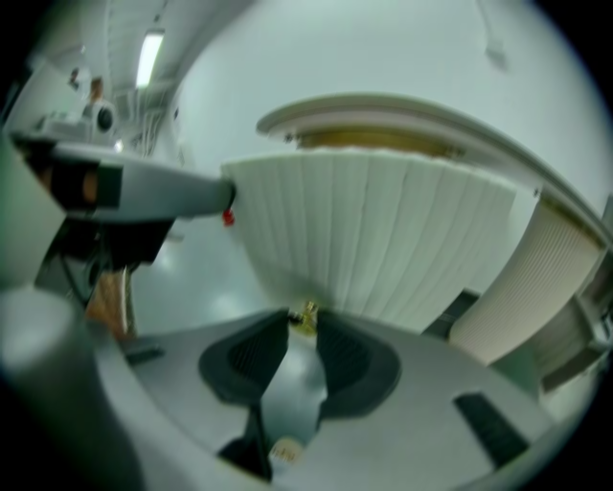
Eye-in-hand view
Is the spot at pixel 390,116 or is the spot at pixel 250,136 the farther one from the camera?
spot at pixel 250,136
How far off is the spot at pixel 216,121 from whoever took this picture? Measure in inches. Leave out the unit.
42.7
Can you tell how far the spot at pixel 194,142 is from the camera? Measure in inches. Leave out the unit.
60.8
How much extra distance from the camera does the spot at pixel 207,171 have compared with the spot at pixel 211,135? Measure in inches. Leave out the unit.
16.3
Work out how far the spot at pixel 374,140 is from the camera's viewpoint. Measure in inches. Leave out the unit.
7.1
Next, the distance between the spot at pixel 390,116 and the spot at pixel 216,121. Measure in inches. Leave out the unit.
70.0
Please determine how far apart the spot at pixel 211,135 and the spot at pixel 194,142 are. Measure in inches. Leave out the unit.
26.4
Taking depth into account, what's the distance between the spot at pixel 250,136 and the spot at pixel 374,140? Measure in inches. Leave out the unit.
46.5
